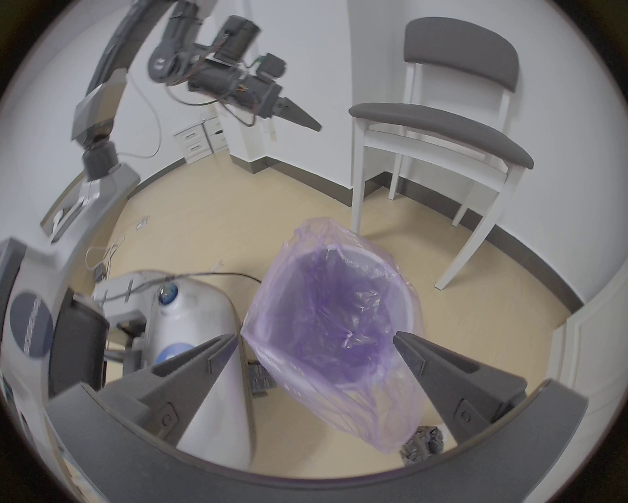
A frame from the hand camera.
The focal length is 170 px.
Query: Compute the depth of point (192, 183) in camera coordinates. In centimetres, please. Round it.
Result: Around 126cm.
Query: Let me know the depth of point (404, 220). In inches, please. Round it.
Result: Roughly 27in.
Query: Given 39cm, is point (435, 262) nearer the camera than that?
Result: no
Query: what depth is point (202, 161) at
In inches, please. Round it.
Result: Looks like 67in.
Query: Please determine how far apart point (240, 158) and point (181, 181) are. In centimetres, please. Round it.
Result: Just about 79cm.
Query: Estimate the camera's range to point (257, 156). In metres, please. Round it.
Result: I'd say 1.09m.
